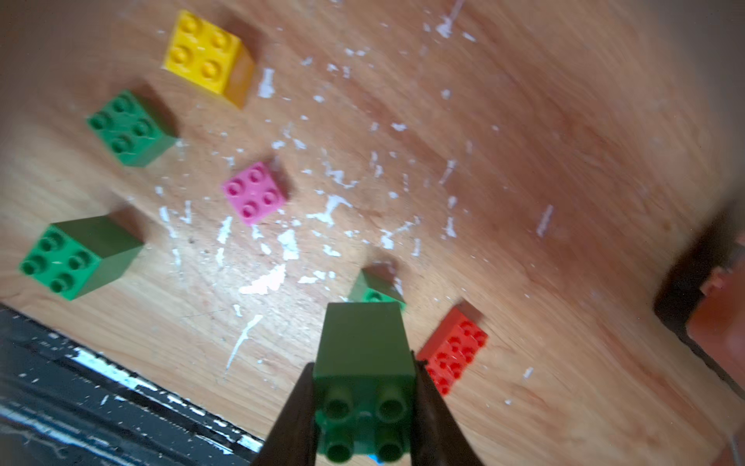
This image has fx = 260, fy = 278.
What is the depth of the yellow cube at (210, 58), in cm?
13.9
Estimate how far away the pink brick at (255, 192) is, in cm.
17.0
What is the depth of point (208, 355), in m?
0.208
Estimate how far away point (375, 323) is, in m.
0.100
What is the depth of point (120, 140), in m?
0.160
